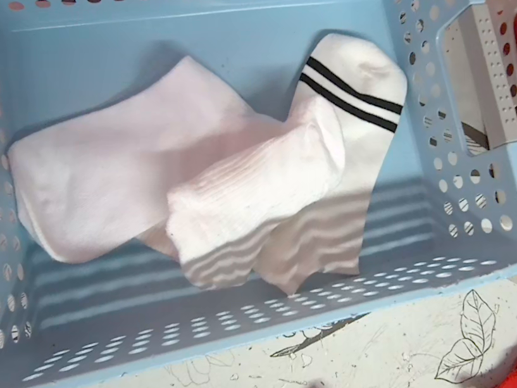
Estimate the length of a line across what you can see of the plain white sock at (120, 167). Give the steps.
Physical size: about 14.5 cm
Edge pixels: (19, 217), (247, 105)
Apparent size = sqrt((247 - 19)^2 + (217 - 105)^2) = 254 px
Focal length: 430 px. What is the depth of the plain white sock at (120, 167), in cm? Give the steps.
Distance = focal length * physical size / apparent size = 430 * 14.5 / 254 = 24.5 cm
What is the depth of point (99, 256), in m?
0.247
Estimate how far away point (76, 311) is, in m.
0.254
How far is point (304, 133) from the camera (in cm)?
24.9
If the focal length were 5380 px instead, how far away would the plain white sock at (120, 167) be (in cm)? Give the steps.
Distance = focal length * physical size / apparent size = 5380 * 14.5 / 254 = 307.1 cm
